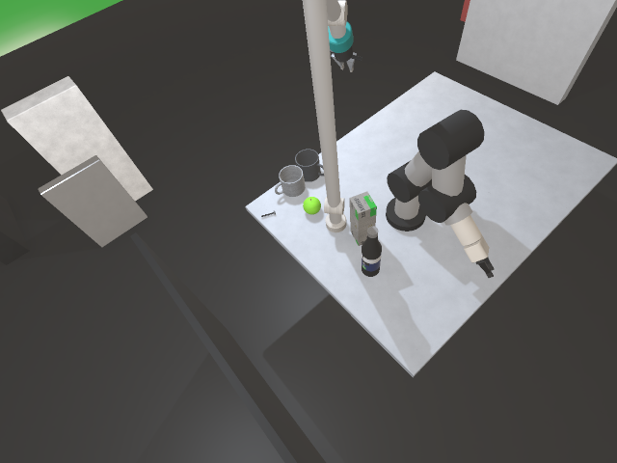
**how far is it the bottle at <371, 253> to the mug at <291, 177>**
about 1.7 feet

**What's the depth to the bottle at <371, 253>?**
about 3.5 feet

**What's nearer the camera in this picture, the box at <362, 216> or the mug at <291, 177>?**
the box

